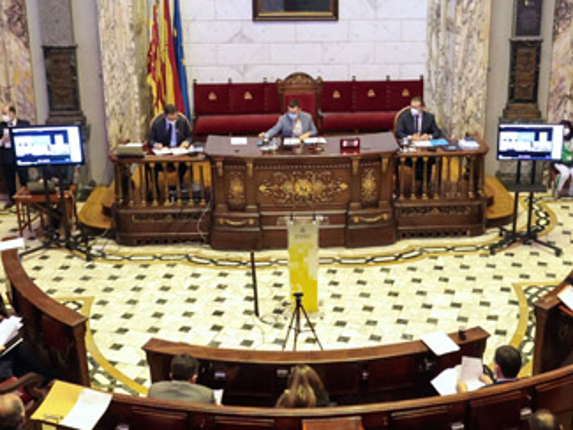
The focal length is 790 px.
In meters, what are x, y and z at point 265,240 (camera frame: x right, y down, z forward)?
(-0.24, 0.29, 9.55)

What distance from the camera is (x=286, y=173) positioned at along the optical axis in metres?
9.40

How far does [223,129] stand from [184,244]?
3108 millimetres

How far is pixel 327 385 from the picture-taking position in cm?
571

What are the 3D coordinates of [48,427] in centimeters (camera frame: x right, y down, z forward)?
(-183, 163, 640)

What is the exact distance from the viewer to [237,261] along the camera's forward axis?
30.4ft

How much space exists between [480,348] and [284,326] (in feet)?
8.13

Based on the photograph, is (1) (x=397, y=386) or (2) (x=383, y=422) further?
(1) (x=397, y=386)

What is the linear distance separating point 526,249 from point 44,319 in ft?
18.8

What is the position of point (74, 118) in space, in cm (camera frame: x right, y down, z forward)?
(-293, -135, 1110)

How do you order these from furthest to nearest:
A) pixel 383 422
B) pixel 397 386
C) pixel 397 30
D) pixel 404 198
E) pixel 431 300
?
pixel 397 30
pixel 404 198
pixel 431 300
pixel 397 386
pixel 383 422

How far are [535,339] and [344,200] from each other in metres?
3.34

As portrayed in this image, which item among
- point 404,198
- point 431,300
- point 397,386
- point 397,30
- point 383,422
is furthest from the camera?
point 397,30

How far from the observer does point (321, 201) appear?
957 centimetres

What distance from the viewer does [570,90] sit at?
37.2ft

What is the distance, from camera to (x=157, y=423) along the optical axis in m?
5.01

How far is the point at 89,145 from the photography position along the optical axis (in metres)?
11.4

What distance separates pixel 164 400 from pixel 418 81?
883 cm

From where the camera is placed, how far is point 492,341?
7.45m

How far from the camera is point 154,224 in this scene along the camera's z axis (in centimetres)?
978

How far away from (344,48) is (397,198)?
3.87m

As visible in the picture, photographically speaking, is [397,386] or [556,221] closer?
[397,386]

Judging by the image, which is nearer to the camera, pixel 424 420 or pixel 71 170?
pixel 424 420
